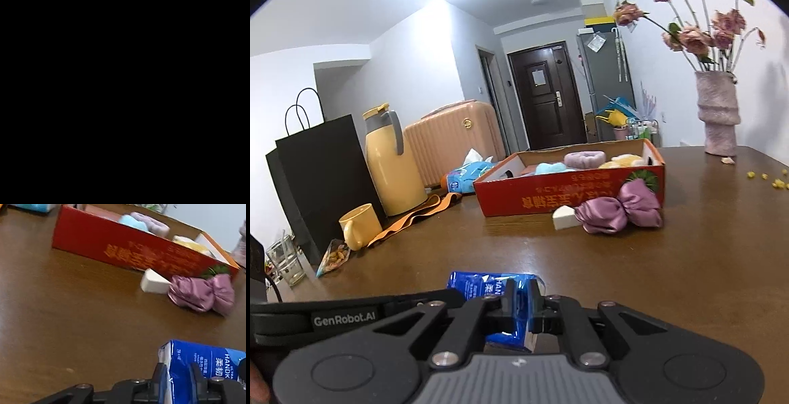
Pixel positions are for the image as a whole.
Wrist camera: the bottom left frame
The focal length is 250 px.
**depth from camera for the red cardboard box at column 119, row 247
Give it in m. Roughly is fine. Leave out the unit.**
0.39

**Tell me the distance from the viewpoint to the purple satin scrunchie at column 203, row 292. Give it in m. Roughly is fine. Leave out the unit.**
0.35

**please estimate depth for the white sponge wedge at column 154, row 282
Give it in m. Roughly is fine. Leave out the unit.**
0.37

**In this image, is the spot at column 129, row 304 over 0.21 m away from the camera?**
Yes.

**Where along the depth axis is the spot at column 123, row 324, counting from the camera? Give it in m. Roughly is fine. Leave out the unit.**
0.29

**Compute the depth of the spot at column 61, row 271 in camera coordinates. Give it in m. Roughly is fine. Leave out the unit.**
0.34

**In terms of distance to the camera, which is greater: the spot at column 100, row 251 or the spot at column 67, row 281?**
spot at column 100, row 251

